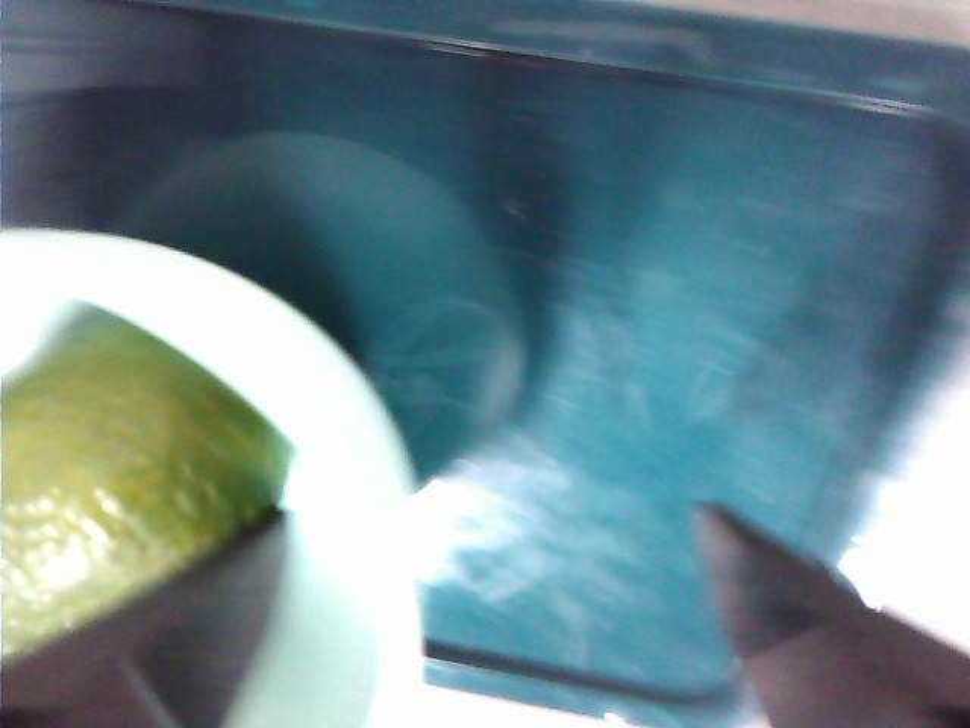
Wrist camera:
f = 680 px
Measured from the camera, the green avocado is 102 mm away.
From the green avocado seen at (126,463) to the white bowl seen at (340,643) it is 51 mm.
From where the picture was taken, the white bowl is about 126 mm away.
